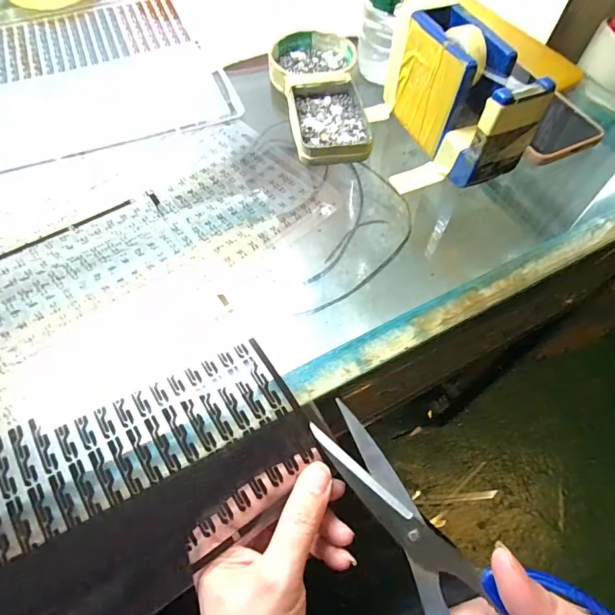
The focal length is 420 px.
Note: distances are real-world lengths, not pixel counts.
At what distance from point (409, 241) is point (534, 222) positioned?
15.4 centimetres

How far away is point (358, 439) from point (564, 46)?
46.0 cm

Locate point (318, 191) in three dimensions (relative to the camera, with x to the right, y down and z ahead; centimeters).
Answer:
(0.8, -9.0, 32.1)

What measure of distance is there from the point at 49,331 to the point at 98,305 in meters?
0.031

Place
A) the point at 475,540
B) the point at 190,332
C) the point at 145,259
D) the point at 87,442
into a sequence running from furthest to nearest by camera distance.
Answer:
the point at 475,540
the point at 145,259
the point at 190,332
the point at 87,442

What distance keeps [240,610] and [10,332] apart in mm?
202

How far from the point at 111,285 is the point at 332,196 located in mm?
170

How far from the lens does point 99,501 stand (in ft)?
0.671

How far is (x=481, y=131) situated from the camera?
0.281 meters

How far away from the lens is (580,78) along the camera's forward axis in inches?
15.81

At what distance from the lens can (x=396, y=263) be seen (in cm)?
48.0

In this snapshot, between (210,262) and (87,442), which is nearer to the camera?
(87,442)

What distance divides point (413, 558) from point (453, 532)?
0.755m

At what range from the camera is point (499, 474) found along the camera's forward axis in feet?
2.930

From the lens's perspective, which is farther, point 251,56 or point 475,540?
point 475,540

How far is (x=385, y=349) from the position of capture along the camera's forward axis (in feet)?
0.848

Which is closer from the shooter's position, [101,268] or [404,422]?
[101,268]

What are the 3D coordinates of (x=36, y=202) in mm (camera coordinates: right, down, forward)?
(-201, -78, 308)

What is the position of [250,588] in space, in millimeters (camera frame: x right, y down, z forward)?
(-27, 130, 192)

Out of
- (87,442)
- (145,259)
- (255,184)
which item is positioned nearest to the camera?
(87,442)

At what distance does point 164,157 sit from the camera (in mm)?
336

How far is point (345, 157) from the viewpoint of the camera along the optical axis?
331 mm

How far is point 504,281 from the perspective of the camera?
11.31 inches
